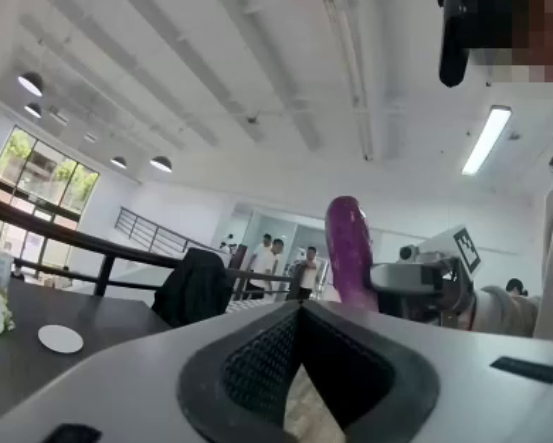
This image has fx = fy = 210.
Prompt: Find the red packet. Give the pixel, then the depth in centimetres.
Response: I can't spot any red packet.

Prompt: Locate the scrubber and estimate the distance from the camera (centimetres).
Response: No scrubber in view, so I can't say.

Prompt: At which pixel can you see the eggplant, and how far away, in centimetres?
Response: (349, 246), 21.8 cm

Prompt: Which one's nearer, the point at (420, 273) or the point at (204, 338)?
Response: The point at (204, 338) is nearer the lens.

Prompt: How far away from the viewer does the point at (428, 274) sit?
Response: Looks like 18.4 cm.

